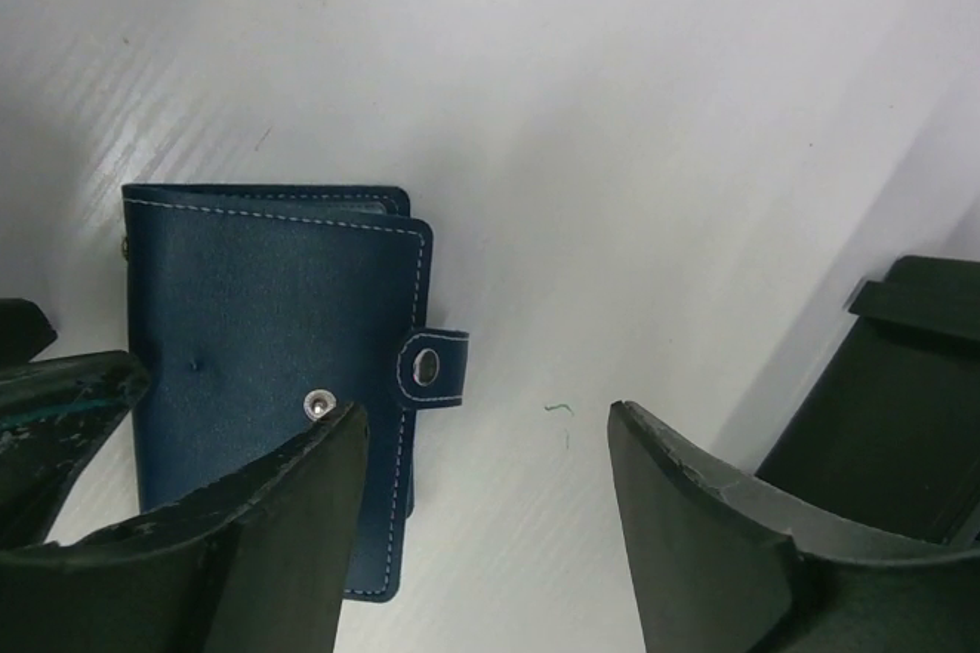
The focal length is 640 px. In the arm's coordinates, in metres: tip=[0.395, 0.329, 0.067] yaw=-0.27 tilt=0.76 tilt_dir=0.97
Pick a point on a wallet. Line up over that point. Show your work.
Wallet: at (280, 279)
Where the gripper would land: (457, 385)
Error right in the image ≈ -0.044 m
Error up in the image ≈ 0.029 m
Image right, in the arm's axes = (cos(yaw), sin(yaw)) = (cos(-0.27), sin(-0.27)) = (0.964, -0.267)
Image up, in the arm's axes = (-sin(yaw), cos(yaw)) = (0.267, 0.964)
Move = error right * image right + error up * image up = -0.044 * (0.964, -0.267) + 0.029 * (0.267, 0.964) = (-0.035, 0.040) m
New position = tip + move = (0.395, 0.329) + (-0.035, 0.040) = (0.360, 0.369) m
Distance to move = sqrt((-0.035)^2 + 0.040^2) = 0.053 m
Already lined up (within 0.02 m)? 0.053 >= 0.02, so no
